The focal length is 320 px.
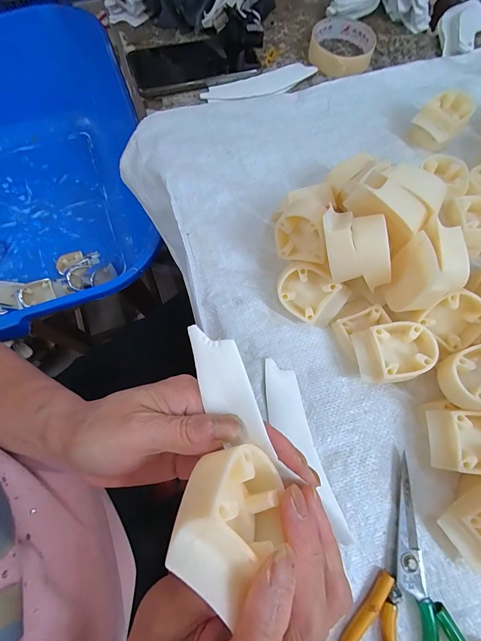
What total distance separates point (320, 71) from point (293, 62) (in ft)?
0.14

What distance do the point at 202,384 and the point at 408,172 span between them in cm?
22.0

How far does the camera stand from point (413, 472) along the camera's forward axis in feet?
0.88

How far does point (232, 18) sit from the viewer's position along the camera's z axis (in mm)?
431

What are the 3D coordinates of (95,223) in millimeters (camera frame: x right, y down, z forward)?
(-284, -190, 622)

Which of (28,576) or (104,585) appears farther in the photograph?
(104,585)

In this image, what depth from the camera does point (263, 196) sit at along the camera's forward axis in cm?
35.4

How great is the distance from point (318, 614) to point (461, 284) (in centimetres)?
23.8

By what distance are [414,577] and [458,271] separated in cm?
23.1

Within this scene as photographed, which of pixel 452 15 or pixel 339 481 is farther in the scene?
pixel 452 15

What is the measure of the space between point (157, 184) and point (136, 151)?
0.176ft

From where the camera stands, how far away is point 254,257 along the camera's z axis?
0.32 metres

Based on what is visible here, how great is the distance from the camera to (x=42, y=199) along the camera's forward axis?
0.64 m

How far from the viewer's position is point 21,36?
1.993ft

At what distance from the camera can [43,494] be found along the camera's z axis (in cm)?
23.0

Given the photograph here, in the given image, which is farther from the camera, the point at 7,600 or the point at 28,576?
the point at 28,576

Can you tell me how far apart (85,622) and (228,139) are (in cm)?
45.5

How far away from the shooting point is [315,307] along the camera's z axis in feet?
0.98

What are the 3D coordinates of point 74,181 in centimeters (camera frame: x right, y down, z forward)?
(-33.9, -28.5, 64.7)

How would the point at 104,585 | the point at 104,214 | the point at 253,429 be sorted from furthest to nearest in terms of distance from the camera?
the point at 104,214 → the point at 104,585 → the point at 253,429

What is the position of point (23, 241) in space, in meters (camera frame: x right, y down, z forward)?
(-0.420, -0.152, 0.612)

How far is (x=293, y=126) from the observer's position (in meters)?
0.39

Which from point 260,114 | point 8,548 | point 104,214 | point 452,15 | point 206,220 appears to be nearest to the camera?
point 8,548
